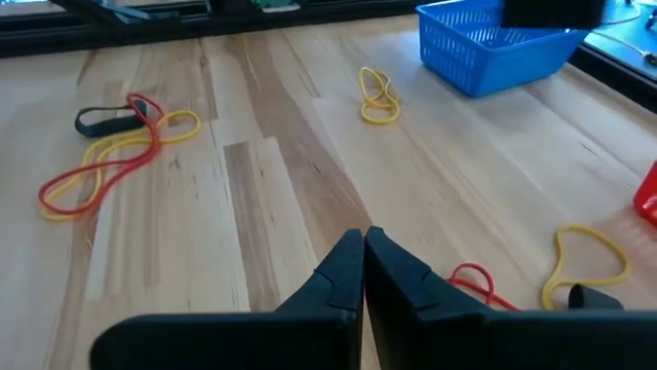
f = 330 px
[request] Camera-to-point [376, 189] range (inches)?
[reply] It's 9.7 in away.
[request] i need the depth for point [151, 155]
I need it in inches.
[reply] It's about 10.4 in away.
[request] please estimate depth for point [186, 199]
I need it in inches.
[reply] That's 9.3 in.
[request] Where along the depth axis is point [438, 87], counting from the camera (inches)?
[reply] Depth: 13.7 in.
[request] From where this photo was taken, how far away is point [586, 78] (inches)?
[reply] The camera is 14.5 in from point [586, 78].
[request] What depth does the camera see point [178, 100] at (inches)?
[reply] 12.6 in, roughly.
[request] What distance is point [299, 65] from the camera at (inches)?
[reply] I'd estimate 14.8 in.
